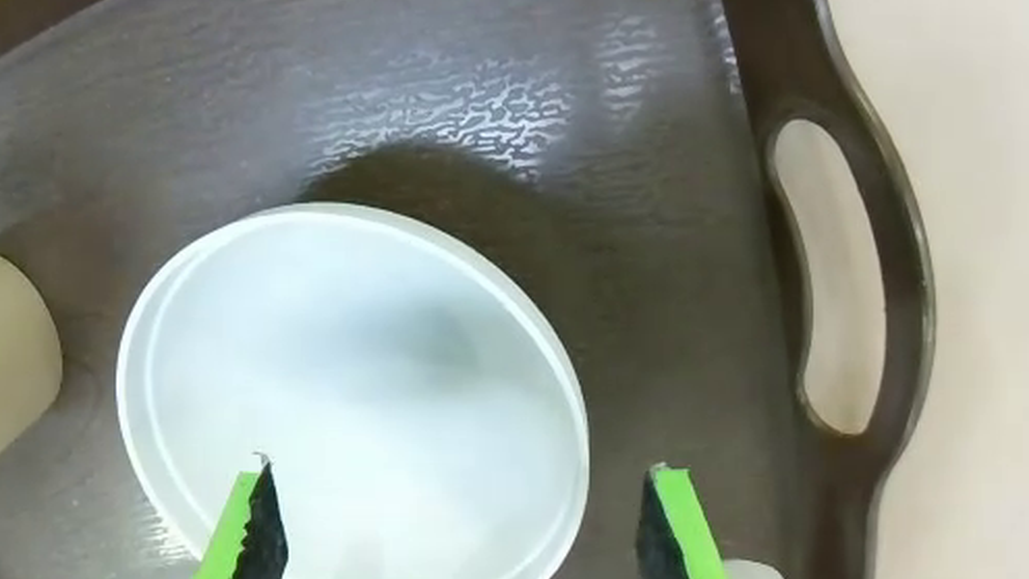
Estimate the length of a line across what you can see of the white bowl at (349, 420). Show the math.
Physical size ≈ 11.1 cm
Edge pixels: (157, 274), (559, 564)
Size in pixels = √((559 − 157)² + (564 − 274)²) = 496 px
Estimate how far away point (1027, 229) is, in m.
0.167
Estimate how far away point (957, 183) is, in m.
0.168
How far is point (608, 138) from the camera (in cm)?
18.3
